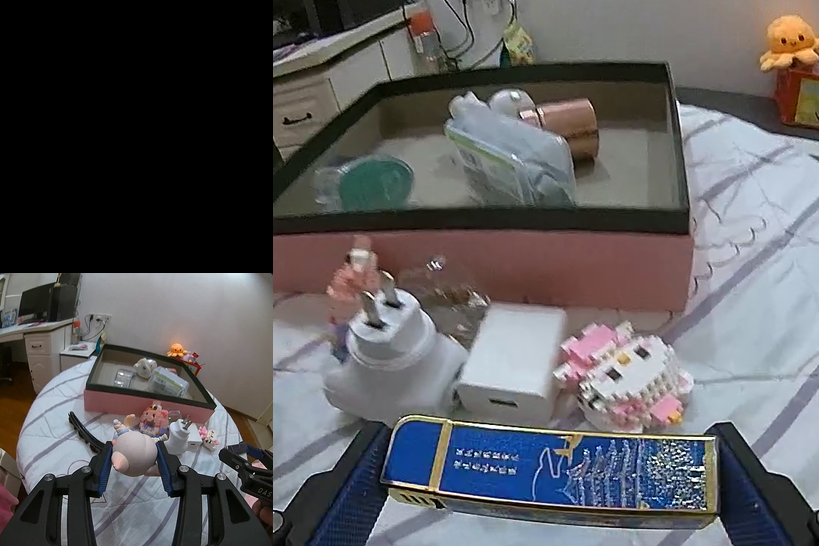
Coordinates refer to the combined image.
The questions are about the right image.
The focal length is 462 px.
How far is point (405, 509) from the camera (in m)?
0.17
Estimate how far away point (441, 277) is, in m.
0.21
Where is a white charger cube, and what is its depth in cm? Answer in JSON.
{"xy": [514, 369], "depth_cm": 19.0}
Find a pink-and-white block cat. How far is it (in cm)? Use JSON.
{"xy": [626, 376], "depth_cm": 17.3}
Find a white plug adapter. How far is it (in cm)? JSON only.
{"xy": [391, 357], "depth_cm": 17.2}
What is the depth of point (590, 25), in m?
1.18
